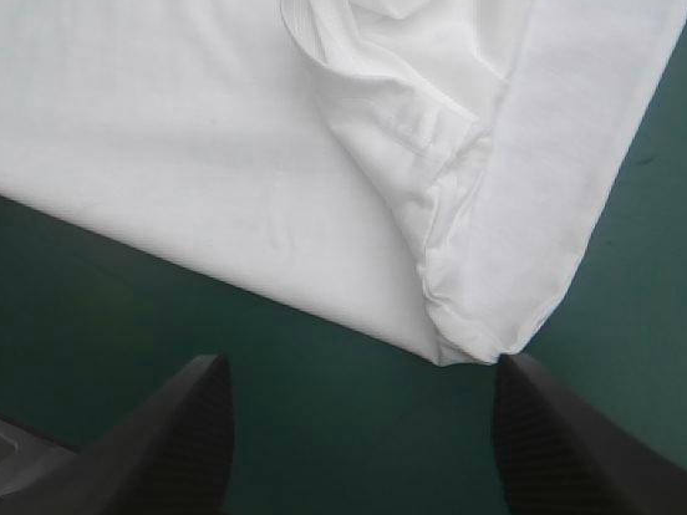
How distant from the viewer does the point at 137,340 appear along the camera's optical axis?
0.306m

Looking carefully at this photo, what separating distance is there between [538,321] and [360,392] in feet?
0.277

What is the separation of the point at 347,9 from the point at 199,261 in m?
0.139

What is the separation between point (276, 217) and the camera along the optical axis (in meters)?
0.287

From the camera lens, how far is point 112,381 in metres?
0.308

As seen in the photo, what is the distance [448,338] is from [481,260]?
0.118 ft

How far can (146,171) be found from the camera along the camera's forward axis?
30.5cm

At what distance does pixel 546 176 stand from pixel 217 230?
152mm

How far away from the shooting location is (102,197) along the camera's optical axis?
1.013 ft

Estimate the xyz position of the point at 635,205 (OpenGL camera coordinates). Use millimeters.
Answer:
(121, 22, -255)

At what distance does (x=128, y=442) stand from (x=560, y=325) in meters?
0.210

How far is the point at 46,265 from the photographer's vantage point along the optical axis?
318 mm

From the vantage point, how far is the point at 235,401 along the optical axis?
29.3cm

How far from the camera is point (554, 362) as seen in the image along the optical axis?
0.854 feet

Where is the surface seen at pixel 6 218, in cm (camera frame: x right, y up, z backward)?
(-17.6, 2.1, -32.6)

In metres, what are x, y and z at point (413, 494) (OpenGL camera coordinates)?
(0.031, -0.103, -0.272)

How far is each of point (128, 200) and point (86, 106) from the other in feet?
0.184

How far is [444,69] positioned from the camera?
0.275 meters
